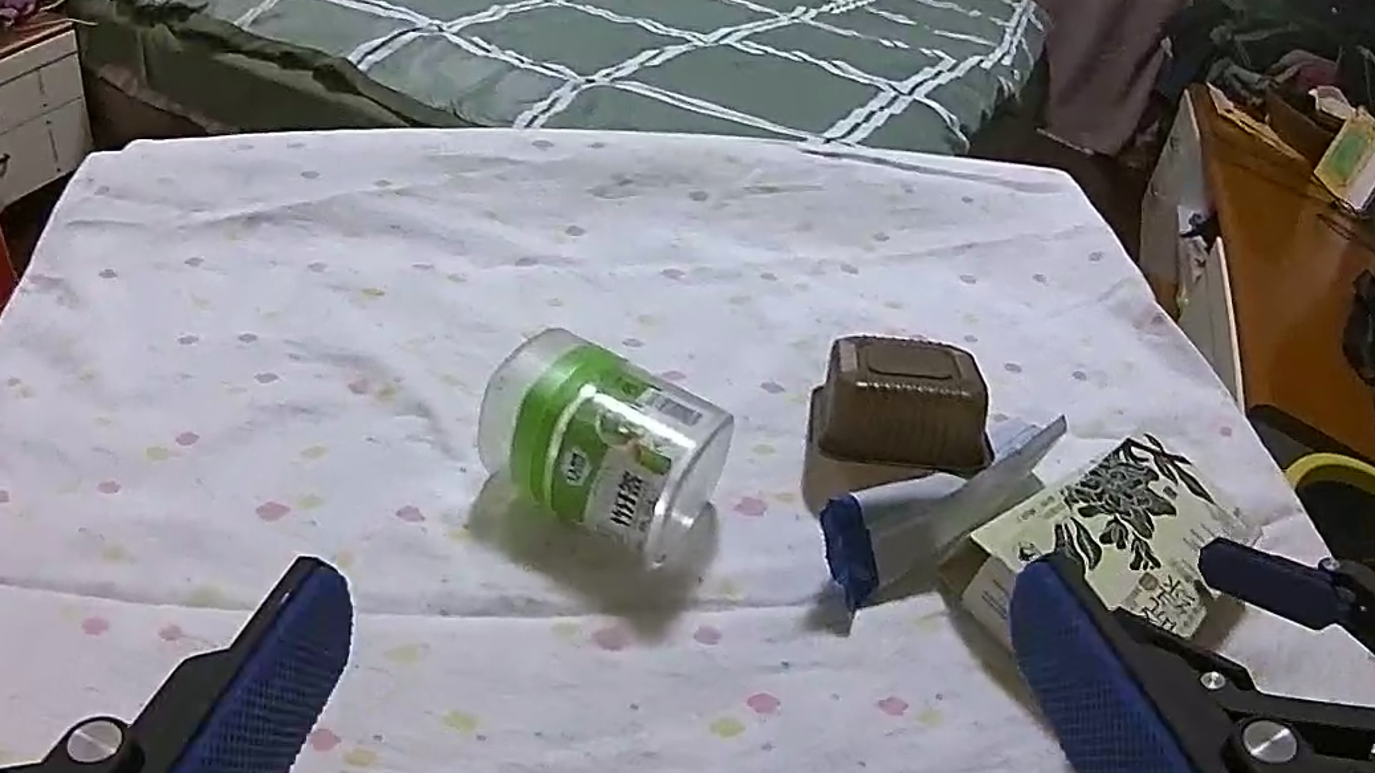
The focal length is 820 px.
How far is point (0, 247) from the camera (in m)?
1.250
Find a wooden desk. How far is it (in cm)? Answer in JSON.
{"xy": [1289, 267], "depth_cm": 97.3}
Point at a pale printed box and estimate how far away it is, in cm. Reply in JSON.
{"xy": [1110, 520], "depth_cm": 25.3}
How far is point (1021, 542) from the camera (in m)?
0.244
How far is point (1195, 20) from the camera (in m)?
1.888
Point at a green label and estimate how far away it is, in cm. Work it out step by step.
Pixel: (603, 444)
Edges: (559, 516), (636, 370)
Size in the image = sqrt((636 - 559)**2 + (516 - 370)**2) = 165 px
Actual size ~ 5.2 cm
Distance from the camera = focal length * actual size / size in the image = 820 * 5.2 / 165 = 25.8 cm
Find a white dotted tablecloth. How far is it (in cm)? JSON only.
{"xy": [438, 745], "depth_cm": 19.8}
